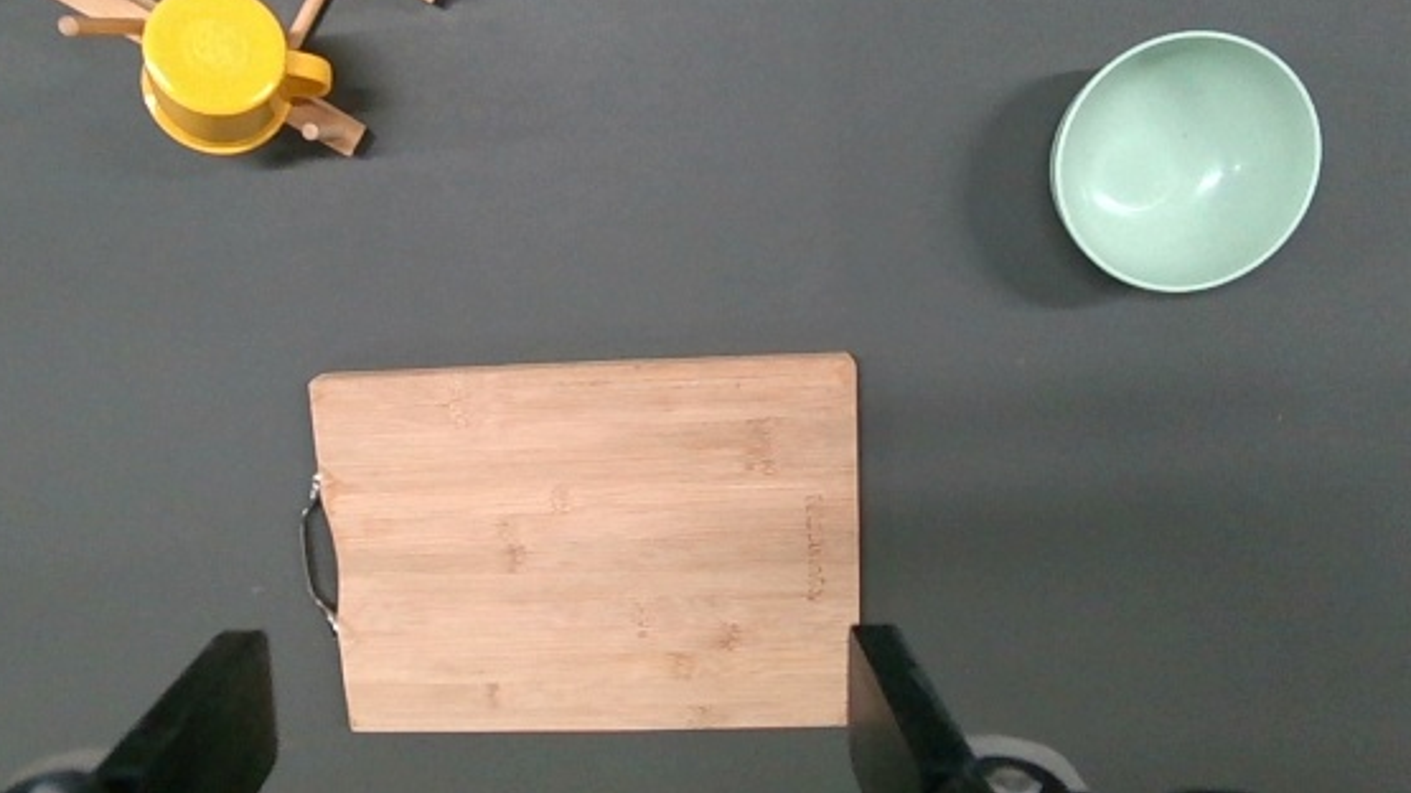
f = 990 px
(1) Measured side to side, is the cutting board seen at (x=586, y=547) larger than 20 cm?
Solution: yes
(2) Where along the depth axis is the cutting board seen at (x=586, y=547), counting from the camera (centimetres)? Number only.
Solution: 60.9
